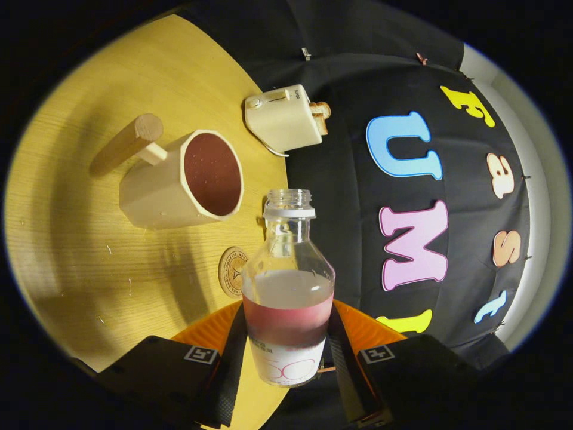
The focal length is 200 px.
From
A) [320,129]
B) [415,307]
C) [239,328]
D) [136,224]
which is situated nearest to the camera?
[239,328]

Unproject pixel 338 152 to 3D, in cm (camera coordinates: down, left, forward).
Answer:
(-26.7, -19.2, 67.6)

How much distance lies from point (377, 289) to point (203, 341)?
2.364ft

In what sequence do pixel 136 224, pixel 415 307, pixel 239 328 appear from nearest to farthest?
pixel 239 328 → pixel 136 224 → pixel 415 307

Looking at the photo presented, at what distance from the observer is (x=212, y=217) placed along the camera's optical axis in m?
0.123

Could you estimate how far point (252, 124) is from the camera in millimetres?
398

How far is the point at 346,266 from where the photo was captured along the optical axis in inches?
26.12

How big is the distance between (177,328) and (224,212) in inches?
6.08

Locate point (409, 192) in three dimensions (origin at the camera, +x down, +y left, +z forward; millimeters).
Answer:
(-101, -443, 607)

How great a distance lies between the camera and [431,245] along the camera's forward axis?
0.581 m

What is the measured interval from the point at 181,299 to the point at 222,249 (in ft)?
0.365

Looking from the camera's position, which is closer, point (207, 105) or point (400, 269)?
point (207, 105)

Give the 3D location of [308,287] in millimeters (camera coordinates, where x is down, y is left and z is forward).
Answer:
(44, -12, 98)

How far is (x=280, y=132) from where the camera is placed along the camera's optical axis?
0.438 m

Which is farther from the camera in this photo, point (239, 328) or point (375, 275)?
point (375, 275)

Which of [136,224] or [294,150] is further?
[294,150]

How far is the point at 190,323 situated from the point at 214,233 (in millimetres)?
144

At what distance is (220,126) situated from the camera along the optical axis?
33.7 centimetres

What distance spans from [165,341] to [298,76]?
42.57 inches

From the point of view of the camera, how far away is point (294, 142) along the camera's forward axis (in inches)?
19.43

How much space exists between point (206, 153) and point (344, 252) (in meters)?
0.623

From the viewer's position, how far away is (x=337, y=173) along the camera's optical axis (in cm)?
67.6

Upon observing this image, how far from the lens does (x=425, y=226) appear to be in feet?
1.933
